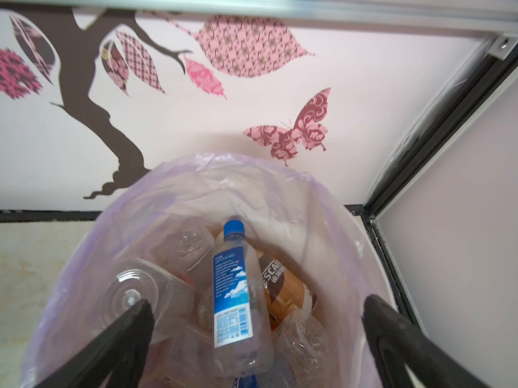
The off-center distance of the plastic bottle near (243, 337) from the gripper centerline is 0.01 m left.
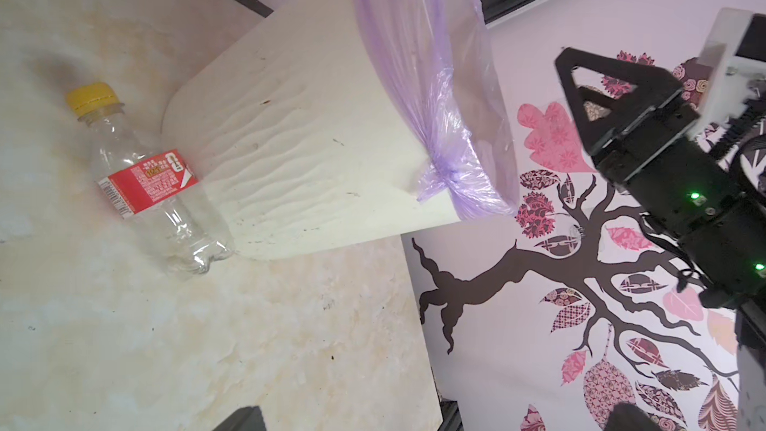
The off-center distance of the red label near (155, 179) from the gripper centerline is 0.22 m left.
